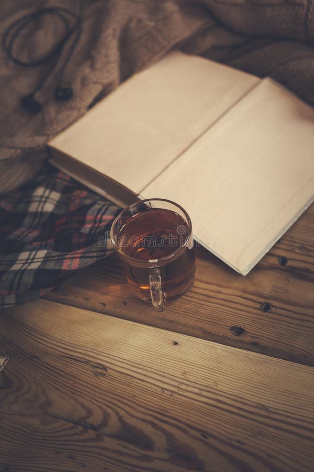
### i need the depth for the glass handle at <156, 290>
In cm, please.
Close to 51.1 cm.

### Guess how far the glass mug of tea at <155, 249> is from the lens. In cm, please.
The depth is 55.0 cm.

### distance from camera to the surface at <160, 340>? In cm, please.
54.5 cm or so.

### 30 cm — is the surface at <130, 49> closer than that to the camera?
no

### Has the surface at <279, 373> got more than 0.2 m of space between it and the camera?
yes

